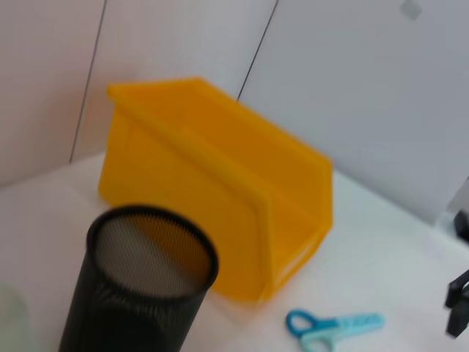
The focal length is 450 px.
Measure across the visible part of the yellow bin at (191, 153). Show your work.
Physical size ~ 23.9 cm
Edge pixels: (112, 124), (314, 251)
Apparent size = sqrt((314 - 112)**2 + (251 - 124)**2) = 239 px
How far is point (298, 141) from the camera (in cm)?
46.5
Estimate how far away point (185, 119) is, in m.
0.517
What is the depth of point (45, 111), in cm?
43.1
